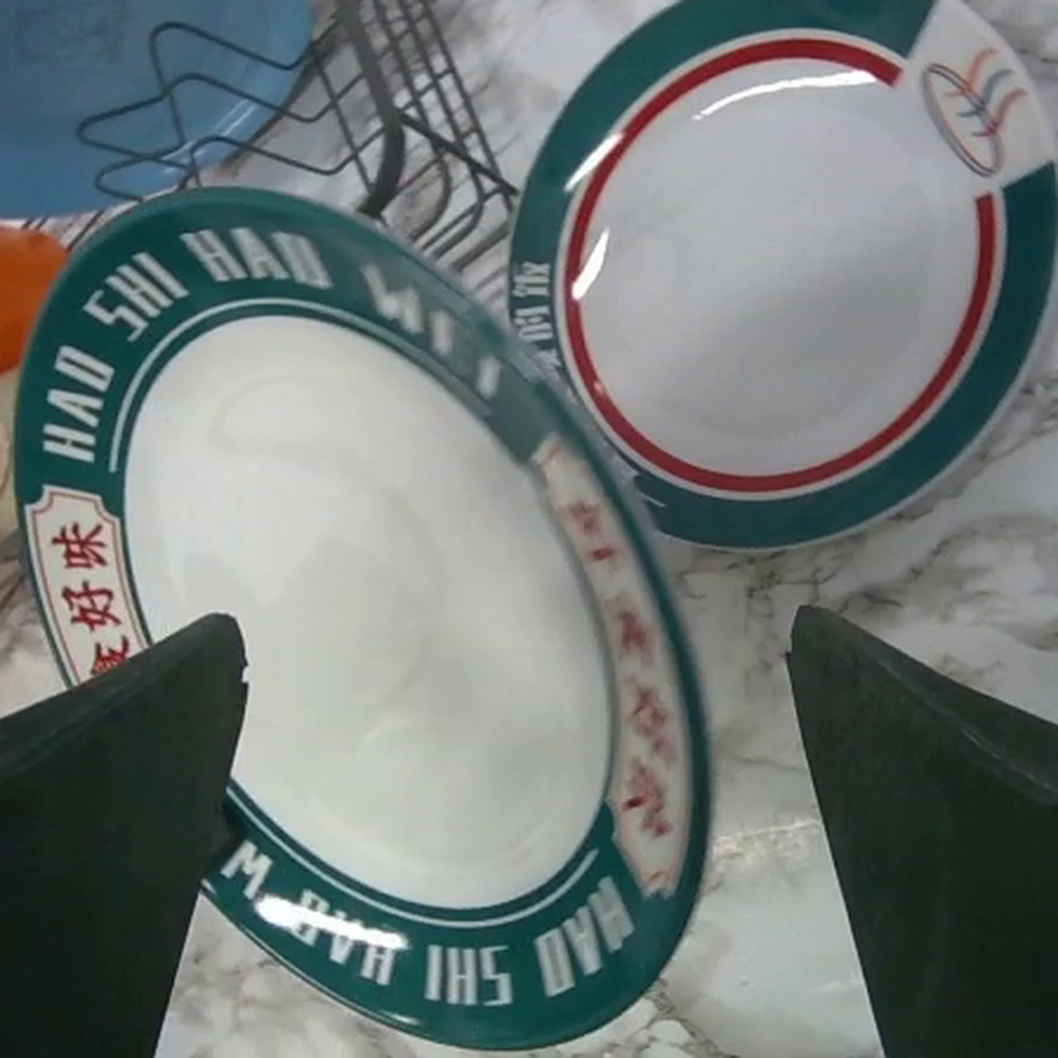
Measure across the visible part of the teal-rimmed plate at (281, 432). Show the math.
True size ≈ 18.4 cm
Opposite edges: (114, 222), (626, 1007)
Size in pixels = √((626 − 114)² + (1007 − 222)²) = 937 px
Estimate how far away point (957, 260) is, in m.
0.295
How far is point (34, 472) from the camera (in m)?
0.235
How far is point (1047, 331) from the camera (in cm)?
28.9
